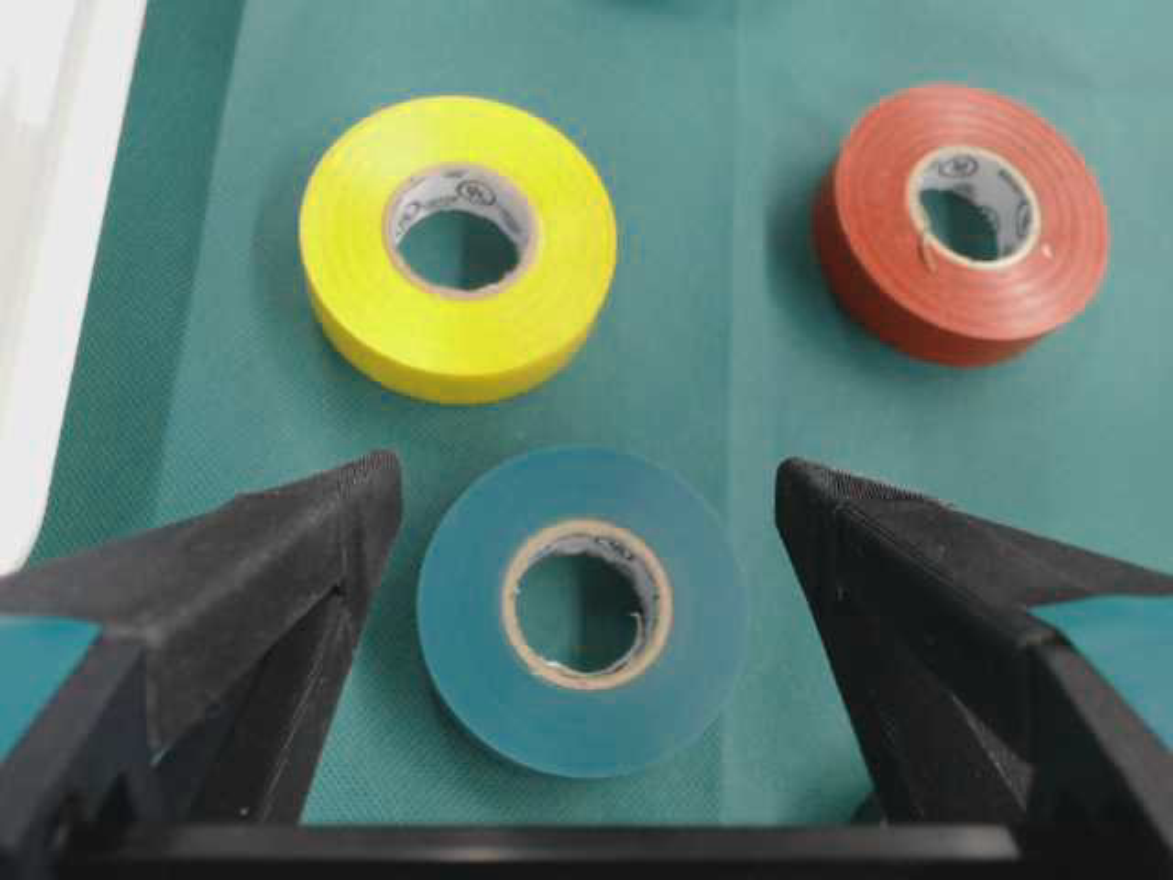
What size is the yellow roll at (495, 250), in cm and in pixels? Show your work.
Real span ~ 7.3 cm
Edge pixels: (301, 250), (614, 250)
Apparent span = 614 - 301 = 313 px
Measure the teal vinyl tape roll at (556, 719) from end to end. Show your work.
Real span ~ 7.0 cm
Edge pixels: (418, 613), (745, 613)
Apparent span = 745 - 418 = 327 px
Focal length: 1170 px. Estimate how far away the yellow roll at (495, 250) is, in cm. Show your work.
Distance = focal length * real span / apparent span = 1170 * 7.3 / 313 = 27.3 cm
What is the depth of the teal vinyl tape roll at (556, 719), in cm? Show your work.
Distance = focal length * real span / apparent span = 1170 * 7.0 / 327 = 25.0 cm
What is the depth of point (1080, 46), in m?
0.348
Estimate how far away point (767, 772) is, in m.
0.261
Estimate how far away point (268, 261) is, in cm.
28.2
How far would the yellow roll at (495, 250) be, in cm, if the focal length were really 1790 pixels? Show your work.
Distance = focal length * real span / apparent span = 1790 * 7.3 / 313 = 41.7 cm
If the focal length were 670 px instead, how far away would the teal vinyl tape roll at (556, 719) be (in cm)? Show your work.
Distance = focal length * real span / apparent span = 670 * 7.0 / 327 = 14.3 cm
